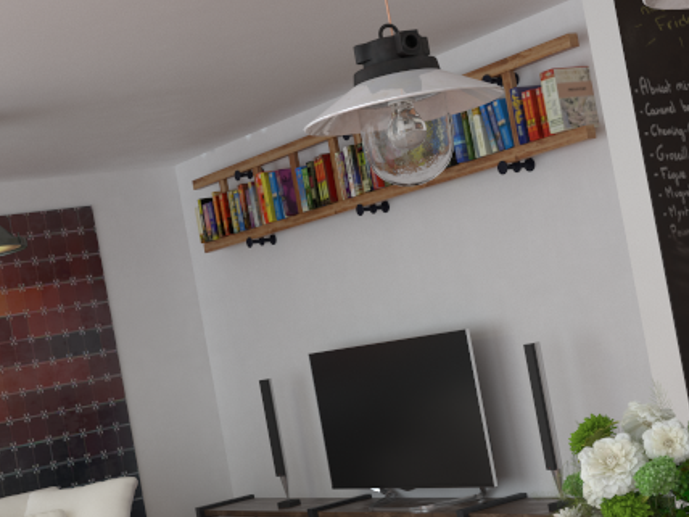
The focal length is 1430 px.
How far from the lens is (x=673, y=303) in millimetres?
4962

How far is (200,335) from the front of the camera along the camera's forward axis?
8.48 meters

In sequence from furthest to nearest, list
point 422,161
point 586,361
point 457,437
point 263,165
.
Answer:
point 263,165 > point 457,437 > point 586,361 > point 422,161

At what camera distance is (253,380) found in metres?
8.13

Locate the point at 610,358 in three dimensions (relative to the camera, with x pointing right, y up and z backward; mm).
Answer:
(1076, -409, -5944)

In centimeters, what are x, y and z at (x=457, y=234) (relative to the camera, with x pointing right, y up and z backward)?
(51, 11, -660)

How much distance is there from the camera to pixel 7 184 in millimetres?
7891

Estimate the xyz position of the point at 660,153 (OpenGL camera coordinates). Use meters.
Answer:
(1.07, 0.35, -5.03)

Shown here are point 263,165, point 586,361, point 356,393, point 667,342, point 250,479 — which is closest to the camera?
point 667,342

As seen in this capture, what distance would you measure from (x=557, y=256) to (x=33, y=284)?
3.17m

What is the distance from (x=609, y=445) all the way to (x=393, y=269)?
4764 millimetres

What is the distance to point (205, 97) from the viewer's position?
21.2 feet

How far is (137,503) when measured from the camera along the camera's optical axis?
8060mm

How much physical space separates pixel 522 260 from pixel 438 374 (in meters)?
0.66

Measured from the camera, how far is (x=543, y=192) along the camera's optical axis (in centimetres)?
614

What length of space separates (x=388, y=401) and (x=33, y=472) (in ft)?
7.13

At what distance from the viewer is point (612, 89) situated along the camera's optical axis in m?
5.06

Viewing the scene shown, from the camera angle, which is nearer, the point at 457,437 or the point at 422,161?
the point at 422,161

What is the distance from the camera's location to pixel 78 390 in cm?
794

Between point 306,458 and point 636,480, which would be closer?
point 636,480

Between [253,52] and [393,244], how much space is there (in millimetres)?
1601

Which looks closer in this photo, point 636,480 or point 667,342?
point 636,480

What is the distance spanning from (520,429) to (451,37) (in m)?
1.74
